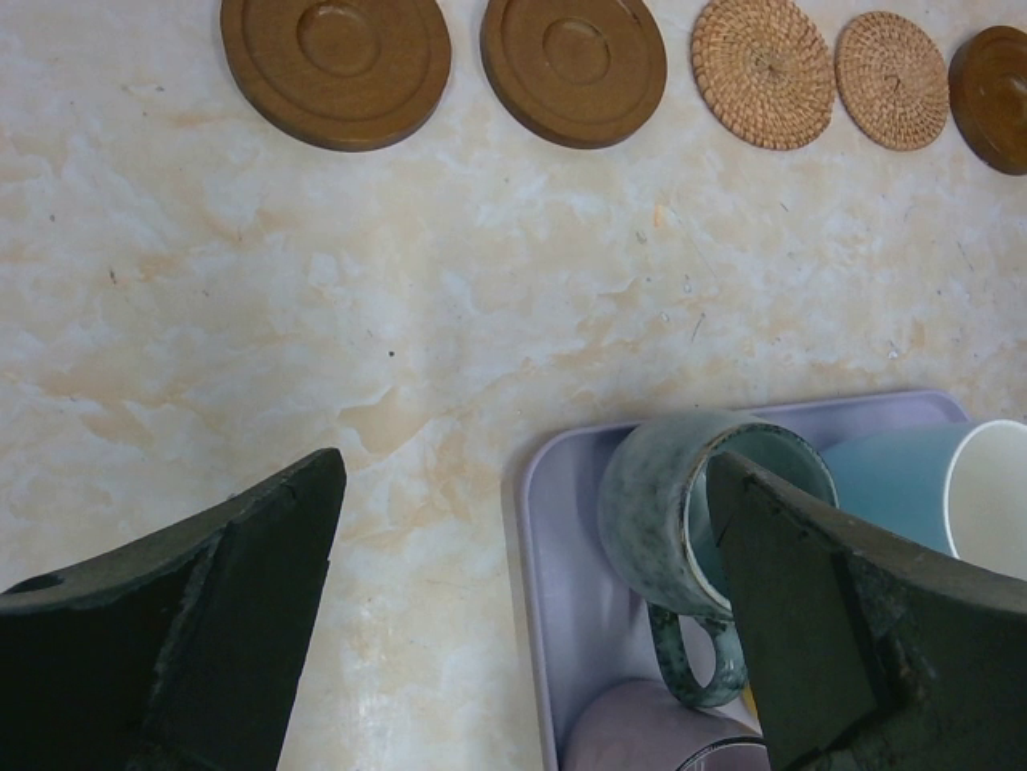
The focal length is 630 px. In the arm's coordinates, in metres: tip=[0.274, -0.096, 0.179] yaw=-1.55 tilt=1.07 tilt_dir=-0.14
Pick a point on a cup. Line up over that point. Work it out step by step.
Cup: at (658, 538)
Where the gripper would land: (434, 484)
Offset right in the image: about 0.083 m
Offset up in the image: about -0.024 m
Image right, in the arm's axes = (cos(yaw), sin(yaw)) = (cos(-1.55), sin(-1.55)) = (0.021, -1.000)
Image up, in the arm's axes = (-sin(yaw), cos(yaw)) = (1.000, 0.021)
Move = offset right * image right + offset up * image up = 0.083 * (0.021, -1.000) + (-0.024) * (1.000, 0.021) = (-0.022, -0.084) m
New position = tip + move = (0.274, -0.096) + (-0.022, -0.084) = (0.252, -0.180) m
Distance to move = sqrt((-0.022)^2 + (-0.084)^2) = 0.087 m
Lined up before moving (within 0.02 m)? 0.087 >= 0.02, so no
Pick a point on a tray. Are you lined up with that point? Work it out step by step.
Tray: at (589, 622)
Where the gripper would land: (434, 484)
Offset right in the image: about 0.082 m
Offset up in the image: about -0.070 m
Image right, in the arm's axes = (cos(yaw), sin(yaw)) = (cos(-1.55), sin(-1.55)) = (0.021, -1.000)
Image up, in the arm's axes = (-sin(yaw), cos(yaw)) = (1.000, 0.021)
Move = offset right * image right + offset up * image up = 0.082 * (0.021, -1.000) + (-0.070) * (1.000, 0.021) = (-0.068, -0.083) m
New position = tip + move = (0.274, -0.096) + (-0.068, -0.083) = (0.206, -0.179) m
Distance to move = sqrt((-0.068)^2 + (-0.083)^2) = 0.107 m
Lined up (within 0.02 m)? 0.107 >= 0.02, so no
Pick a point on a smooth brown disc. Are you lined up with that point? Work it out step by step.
Smooth brown disc: at (344, 73)
Where the gripper would land: (434, 484)
Offset right in the image: about -0.052 m
Offset up in the image: about 0.200 m
Image right, in the arm's axes = (cos(yaw), sin(yaw)) = (cos(-1.55), sin(-1.55)) = (0.021, -1.000)
Image up, in the arm's axes = (-sin(yaw), cos(yaw)) = (1.000, 0.021)
Move = offset right * image right + offset up * image up = -0.052 * (0.021, -1.000) + 0.200 * (1.000, 0.021) = (0.199, 0.056) m
New position = tip + move = (0.274, -0.096) + (0.199, 0.056) = (0.473, -0.040) m
Distance to move = sqrt(0.199^2 + 0.056^2) = 0.207 m
Lined up (within 0.02 m)? 0.207 >= 0.02, so no
